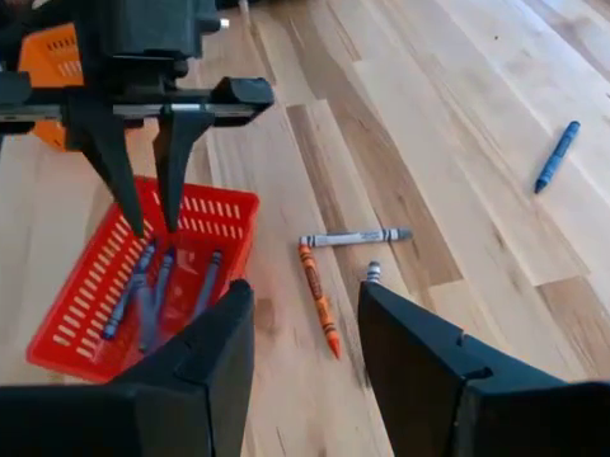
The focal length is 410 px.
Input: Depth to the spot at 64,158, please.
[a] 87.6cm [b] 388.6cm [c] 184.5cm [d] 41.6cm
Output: d
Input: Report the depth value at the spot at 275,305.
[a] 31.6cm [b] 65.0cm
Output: a
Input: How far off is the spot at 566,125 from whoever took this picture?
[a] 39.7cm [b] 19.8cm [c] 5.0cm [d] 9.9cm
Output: a
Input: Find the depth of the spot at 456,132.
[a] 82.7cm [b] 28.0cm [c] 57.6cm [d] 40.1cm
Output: d
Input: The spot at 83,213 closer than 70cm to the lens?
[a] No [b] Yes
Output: b
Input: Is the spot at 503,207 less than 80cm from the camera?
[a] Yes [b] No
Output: a
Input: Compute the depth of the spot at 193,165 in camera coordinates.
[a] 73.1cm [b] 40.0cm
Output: b
